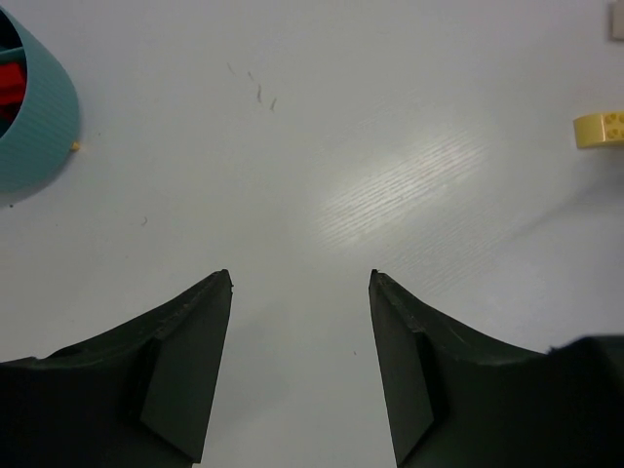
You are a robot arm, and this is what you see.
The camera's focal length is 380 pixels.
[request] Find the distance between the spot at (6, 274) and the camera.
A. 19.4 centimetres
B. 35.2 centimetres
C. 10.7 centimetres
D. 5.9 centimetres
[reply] B.
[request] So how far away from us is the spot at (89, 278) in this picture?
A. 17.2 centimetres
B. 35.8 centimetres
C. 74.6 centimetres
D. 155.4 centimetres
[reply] B.
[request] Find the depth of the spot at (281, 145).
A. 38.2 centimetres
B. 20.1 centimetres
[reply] A.
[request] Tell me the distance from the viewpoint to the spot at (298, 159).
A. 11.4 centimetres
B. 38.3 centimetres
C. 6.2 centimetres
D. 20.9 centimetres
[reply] B.
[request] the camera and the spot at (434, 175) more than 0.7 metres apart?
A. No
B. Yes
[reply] A.
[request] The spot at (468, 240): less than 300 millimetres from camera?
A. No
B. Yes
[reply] A.
